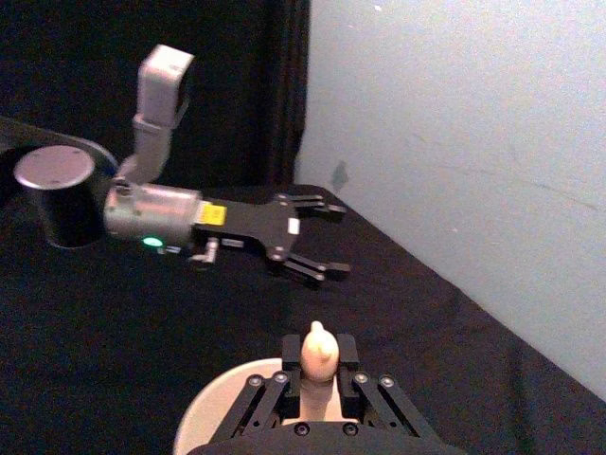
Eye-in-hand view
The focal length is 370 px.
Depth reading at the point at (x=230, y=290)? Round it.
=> 0.49 m
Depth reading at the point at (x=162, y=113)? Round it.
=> 0.25 m
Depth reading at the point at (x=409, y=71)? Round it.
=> 0.59 m
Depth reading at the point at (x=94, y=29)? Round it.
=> 0.73 m
